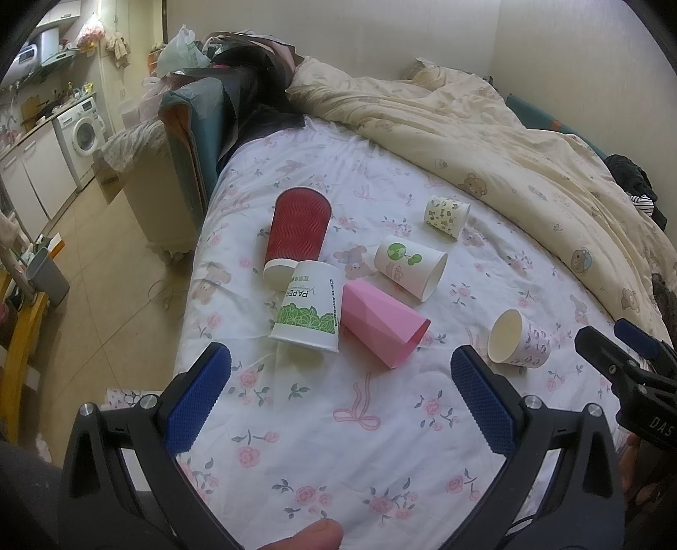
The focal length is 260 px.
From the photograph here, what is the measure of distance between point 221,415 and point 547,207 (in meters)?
0.642

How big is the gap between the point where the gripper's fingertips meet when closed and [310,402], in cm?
14.4

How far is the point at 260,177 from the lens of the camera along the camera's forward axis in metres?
0.468

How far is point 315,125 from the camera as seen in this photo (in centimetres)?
74.9

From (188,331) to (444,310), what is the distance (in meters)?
0.325

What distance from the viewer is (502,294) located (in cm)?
36.0

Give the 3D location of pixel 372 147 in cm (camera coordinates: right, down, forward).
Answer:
(8.6, -33.1, 63.8)

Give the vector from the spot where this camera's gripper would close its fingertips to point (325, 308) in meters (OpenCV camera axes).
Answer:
(-0.013, -0.001, 0.107)

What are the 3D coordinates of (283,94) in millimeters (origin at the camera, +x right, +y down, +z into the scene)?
(-226, -713, 856)

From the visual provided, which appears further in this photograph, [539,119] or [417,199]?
[539,119]

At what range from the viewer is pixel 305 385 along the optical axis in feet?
0.812

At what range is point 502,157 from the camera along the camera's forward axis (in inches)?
22.38

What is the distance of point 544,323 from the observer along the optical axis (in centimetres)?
31.6

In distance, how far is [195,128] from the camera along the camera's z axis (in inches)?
14.05

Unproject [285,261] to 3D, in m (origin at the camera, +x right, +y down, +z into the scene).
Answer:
(-0.061, -0.011, 0.288)

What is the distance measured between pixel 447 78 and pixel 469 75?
15.7 centimetres

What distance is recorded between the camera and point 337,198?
46.1 centimetres

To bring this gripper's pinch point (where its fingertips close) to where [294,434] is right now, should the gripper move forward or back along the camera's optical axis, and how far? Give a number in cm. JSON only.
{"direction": "forward", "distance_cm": 7.7}

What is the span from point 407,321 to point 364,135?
24.48 inches

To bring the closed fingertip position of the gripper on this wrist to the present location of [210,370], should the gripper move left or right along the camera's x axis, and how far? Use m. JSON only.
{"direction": "left", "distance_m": 0.052}

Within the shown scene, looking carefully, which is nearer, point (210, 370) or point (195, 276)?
point (210, 370)

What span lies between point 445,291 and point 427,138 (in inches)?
16.24

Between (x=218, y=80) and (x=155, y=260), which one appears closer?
(x=218, y=80)

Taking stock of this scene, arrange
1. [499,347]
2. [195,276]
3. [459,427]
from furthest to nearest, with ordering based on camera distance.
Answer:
[195,276]
[499,347]
[459,427]

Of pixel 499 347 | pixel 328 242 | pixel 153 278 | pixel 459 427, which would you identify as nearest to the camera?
pixel 459 427

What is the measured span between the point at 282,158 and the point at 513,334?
0.547 m

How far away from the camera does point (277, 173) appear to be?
0.487 m
